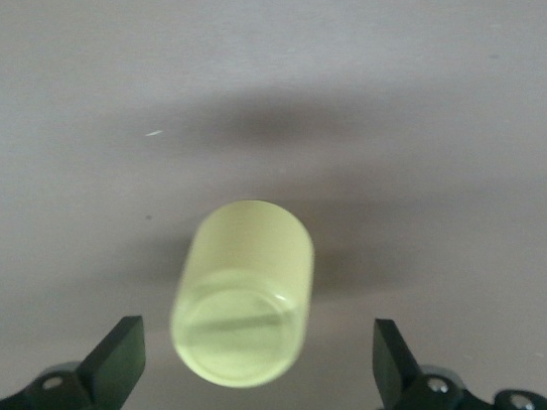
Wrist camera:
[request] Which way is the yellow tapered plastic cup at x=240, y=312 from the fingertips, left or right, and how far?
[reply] Left: 0.9 centimetres.
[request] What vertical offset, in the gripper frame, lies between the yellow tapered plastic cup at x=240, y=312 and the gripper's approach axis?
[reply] Up: 0.8 centimetres.
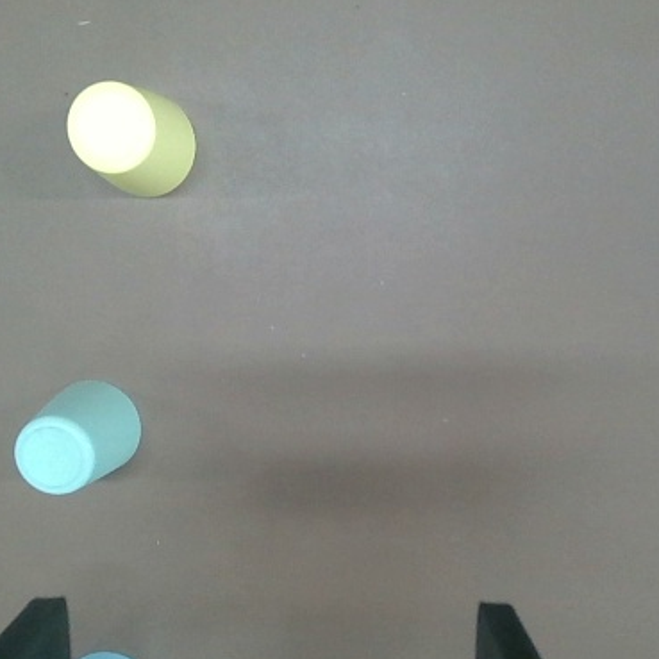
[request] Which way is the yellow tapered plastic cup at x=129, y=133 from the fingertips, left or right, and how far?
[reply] Left: 11.0 centimetres.
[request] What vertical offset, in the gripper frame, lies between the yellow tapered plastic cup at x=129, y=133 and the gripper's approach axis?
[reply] Up: 17.5 centimetres.
